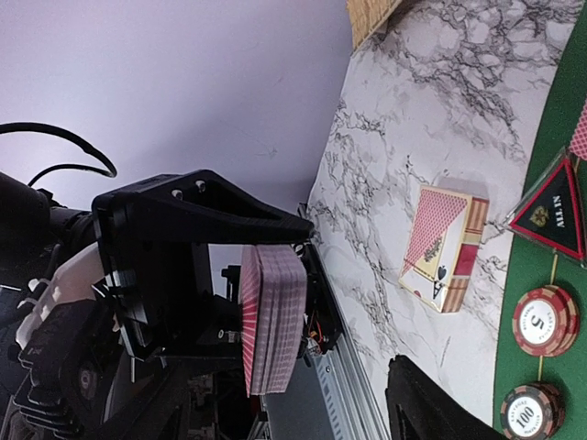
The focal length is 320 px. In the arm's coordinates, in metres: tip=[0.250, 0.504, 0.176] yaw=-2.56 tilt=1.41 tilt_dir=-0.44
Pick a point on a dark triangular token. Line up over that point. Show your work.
Dark triangular token: at (551, 215)
Spot straight below the gripper: (538, 344)
Gap right in the image ~ 0.033 m
Gap up in the image ~ 0.068 m
Image right, in the arm's axes = (cos(yaw), sin(yaw)) = (cos(-2.56), sin(-2.56)) = (-0.836, -0.549)
Image up, in the arm's axes = (-sin(yaw), cos(yaw)) = (0.549, -0.836)
Move = gap right * image right + gap up * image up = 0.033 * (-0.836, -0.549) + 0.068 * (0.549, -0.836) = (0.010, -0.075) m
Target = tip + move = (0.250, 0.504) + (0.010, -0.075) = (0.260, 0.429) m
Length of the move = sqrt(0.010**2 + (-0.075)**2) = 0.076 m
Lined up before the move (within 0.02 m)? 0.076 >= 0.02, so no
